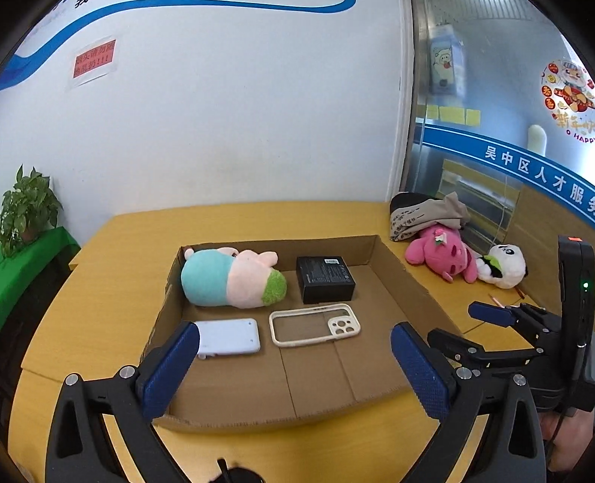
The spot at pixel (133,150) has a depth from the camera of 69.6 centimeters.
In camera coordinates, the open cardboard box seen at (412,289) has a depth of 39.7 centimeters.
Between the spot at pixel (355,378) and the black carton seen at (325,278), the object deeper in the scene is the black carton seen at (325,278).
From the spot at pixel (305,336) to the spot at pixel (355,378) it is 11.0 centimeters.
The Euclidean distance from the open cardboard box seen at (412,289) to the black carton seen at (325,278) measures 17.1 centimeters.
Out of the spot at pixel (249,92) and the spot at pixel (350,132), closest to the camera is the spot at pixel (249,92).
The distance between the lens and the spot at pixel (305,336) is 35.9 centimeters.
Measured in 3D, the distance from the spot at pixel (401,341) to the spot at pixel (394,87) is 115.2 centimeters.
